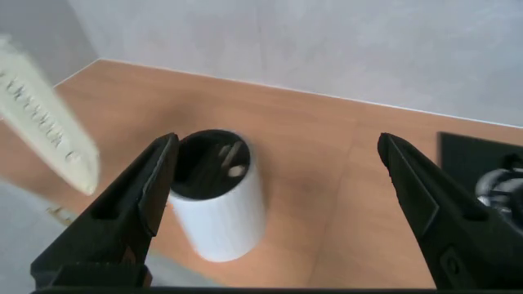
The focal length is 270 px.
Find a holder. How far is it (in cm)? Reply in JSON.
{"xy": [221, 213], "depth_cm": 39.8}
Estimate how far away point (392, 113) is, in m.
0.75
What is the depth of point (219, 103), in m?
0.89
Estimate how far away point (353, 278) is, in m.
0.47
